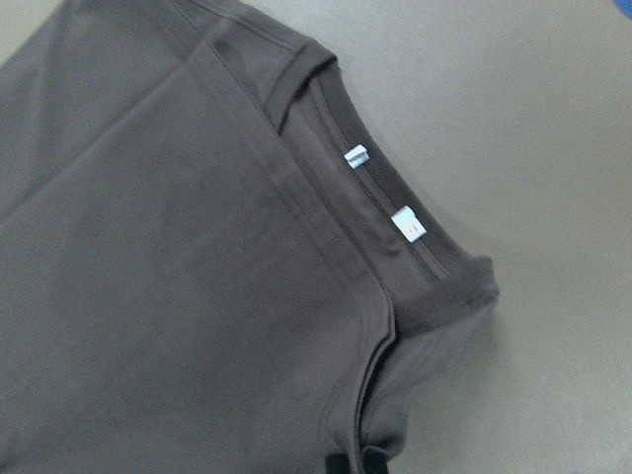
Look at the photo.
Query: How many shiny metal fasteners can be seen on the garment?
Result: There are two shiny metal fasteners.
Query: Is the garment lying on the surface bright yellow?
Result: No, the garment is dark grey.
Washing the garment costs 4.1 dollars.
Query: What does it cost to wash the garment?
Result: 4.1 dollars
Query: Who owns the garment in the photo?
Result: The photo can't show that.
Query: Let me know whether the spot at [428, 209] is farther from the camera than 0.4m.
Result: No
